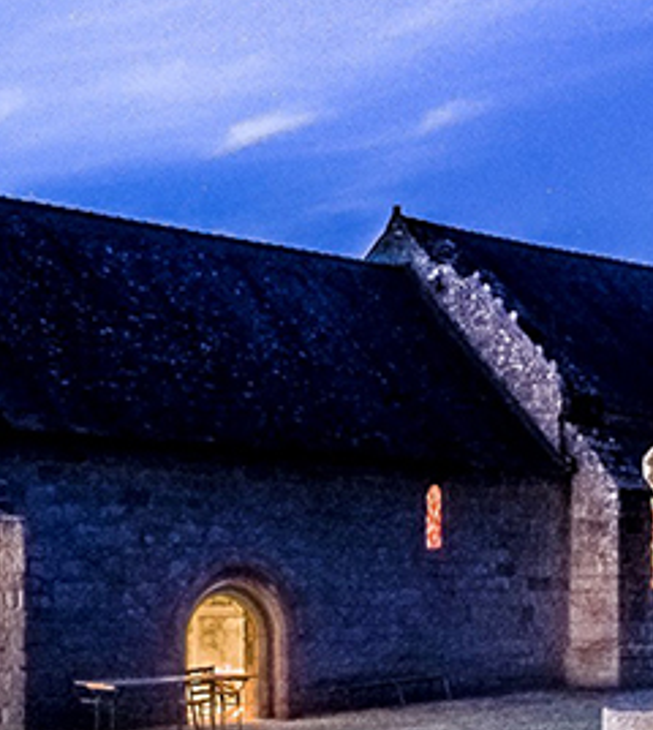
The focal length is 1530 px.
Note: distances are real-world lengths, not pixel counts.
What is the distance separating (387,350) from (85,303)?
6.46 metres

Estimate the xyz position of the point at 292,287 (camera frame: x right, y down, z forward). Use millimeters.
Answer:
(-625, -1422, 27941)

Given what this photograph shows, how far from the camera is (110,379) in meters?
22.2

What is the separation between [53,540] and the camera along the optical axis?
67.8 ft

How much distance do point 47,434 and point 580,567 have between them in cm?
1106

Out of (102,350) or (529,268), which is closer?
(102,350)

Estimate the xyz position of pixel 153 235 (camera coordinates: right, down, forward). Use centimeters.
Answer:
(-305, -227, 2675)

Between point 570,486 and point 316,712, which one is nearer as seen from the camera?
point 316,712

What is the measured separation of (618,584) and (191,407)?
28.5 feet

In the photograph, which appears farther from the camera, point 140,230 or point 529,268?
point 529,268

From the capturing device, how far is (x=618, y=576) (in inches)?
1059

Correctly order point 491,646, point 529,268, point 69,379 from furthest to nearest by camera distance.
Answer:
1. point 529,268
2. point 491,646
3. point 69,379

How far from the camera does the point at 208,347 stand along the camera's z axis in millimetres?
24448

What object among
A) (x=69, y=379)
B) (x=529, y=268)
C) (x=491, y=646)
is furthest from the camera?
(x=529, y=268)

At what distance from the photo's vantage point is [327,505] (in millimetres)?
23868

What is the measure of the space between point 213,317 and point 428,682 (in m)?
6.75

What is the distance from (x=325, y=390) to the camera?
82.8 ft

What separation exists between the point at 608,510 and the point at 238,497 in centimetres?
750

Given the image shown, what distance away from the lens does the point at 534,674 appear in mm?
26905

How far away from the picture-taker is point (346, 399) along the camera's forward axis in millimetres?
25382

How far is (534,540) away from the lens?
2714cm

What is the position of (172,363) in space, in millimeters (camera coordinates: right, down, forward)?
(-2358, -30, 23489)

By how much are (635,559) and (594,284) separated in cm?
798
